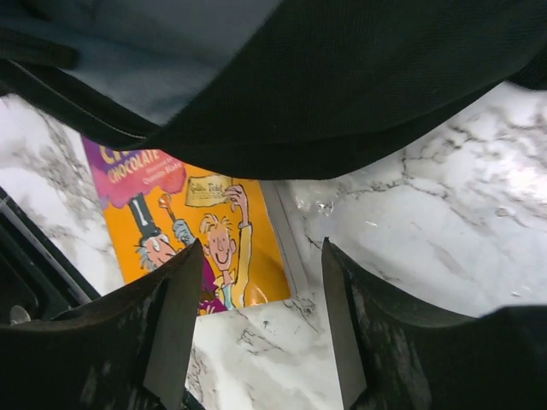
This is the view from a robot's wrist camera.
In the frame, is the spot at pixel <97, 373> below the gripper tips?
Yes.

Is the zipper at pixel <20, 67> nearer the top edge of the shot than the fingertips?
Yes.

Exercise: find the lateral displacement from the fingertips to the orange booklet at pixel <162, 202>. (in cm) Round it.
About 6 cm left.

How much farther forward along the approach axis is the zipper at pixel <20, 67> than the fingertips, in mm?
Something like 32 mm.

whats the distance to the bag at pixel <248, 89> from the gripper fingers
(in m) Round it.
The gap is 0.08 m.

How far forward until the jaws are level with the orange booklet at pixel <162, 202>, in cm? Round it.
Looks like 6 cm.

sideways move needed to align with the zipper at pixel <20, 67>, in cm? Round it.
8 cm left, approximately.

